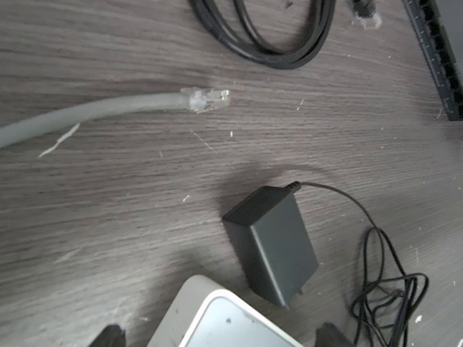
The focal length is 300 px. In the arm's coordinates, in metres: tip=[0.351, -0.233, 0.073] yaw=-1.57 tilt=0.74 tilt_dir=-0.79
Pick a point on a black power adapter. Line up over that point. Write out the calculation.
Black power adapter: pixel (271, 244)
Spot straight below the gripper: (147, 289)
Gap right in the image ≈ 0.055 m
Gap up in the image ≈ 0.018 m
Image right, in the arm's axes = (cos(yaw), sin(yaw)) = (cos(-1.57), sin(-1.57)) = (0.001, -1.000)
Image up, in the arm's axes = (-sin(yaw), cos(yaw)) = (1.000, 0.001)
Move = gap right · image right + gap up · image up = 0.055 · (0.001, -1.000) + 0.018 · (1.000, 0.001) = (0.018, -0.055) m
New position = tip + move = (0.351, -0.233) + (0.018, -0.055) = (0.369, -0.288) m
Length of the move = √(0.018² + (-0.055)²) = 0.058 m
Already lined up (within 0.02 m)? 0.058 ≥ 0.02, so no
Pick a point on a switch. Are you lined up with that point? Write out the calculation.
Switch: pixel (455, 13)
Spot straight below the gripper: (147, 289)
Gap right in the image ≈ 0.269 m
Gap up in the image ≈ 0.186 m
Image right, in the arm's axes = (cos(yaw), sin(yaw)) = (cos(-1.57), sin(-1.57)) = (0.001, -1.000)
Image up, in the arm's axes = (-sin(yaw), cos(yaw)) = (1.000, 0.001)
Move = gap right · image right + gap up · image up = 0.269 · (0.001, -1.000) + 0.186 · (1.000, 0.001) = (0.186, -0.269) m
New position = tip + move = (0.351, -0.233) + (0.186, -0.269) = (0.537, -0.502) m
Length of the move = √(0.186² + (-0.269)²) = 0.327 m
Lined up (within 0.02 m)? 0.327 ≥ 0.02, so no
